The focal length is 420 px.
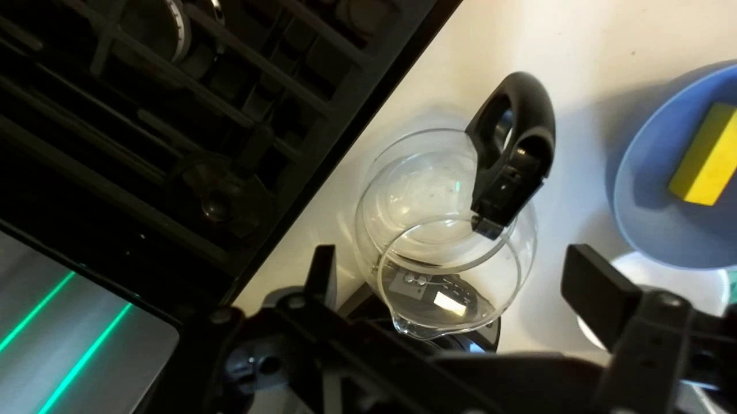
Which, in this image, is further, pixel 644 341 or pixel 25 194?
pixel 25 194

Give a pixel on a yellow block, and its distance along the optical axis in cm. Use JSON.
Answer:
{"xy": [706, 158], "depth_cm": 36.2}

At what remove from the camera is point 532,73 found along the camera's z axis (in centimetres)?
36.7

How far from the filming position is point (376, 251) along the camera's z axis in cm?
44.9

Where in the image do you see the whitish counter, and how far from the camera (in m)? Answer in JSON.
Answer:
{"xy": [582, 39], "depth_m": 0.352}

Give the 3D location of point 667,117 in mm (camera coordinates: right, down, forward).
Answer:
(259, -82, 370)

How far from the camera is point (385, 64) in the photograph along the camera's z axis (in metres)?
0.341

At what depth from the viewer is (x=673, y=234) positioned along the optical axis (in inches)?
16.13

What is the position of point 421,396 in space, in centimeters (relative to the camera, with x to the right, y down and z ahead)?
(0.9, 3.2, 7.4)

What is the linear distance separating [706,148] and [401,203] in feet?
0.880

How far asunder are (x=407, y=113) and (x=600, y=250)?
0.817ft

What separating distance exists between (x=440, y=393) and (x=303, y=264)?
418 millimetres

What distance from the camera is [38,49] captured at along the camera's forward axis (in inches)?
14.13

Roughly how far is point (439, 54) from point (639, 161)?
0.211 meters

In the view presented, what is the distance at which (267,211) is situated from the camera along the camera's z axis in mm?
403

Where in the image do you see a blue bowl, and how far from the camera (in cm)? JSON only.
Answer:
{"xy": [648, 189], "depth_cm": 40.3}

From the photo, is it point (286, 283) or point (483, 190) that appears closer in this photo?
point (483, 190)

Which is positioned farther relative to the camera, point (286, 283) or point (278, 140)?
point (286, 283)

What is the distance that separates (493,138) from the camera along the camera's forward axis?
31.0 cm

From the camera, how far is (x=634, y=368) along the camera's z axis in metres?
0.082
